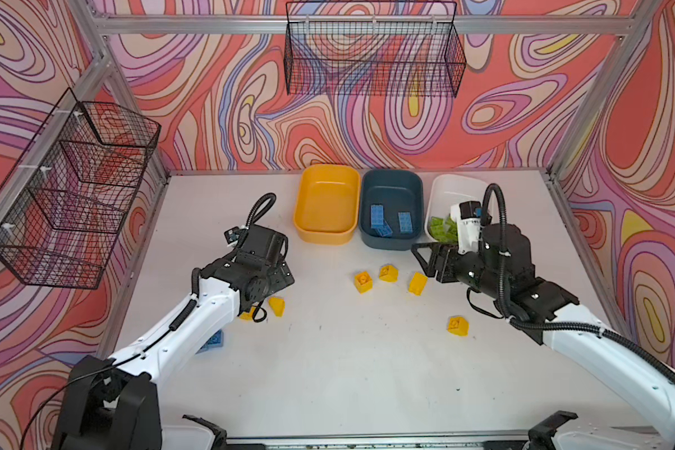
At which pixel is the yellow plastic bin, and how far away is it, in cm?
(326, 212), 112.9 cm
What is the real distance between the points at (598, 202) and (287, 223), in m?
0.818
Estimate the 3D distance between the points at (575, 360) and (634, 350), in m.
0.070
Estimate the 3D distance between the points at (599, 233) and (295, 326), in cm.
82.2
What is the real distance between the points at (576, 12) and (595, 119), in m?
0.307
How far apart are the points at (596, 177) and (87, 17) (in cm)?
128.9
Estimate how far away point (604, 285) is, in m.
1.051
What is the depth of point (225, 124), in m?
1.168
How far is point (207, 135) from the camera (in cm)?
118.8
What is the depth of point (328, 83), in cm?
107.6
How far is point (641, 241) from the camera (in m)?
0.929
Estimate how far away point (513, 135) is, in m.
1.203
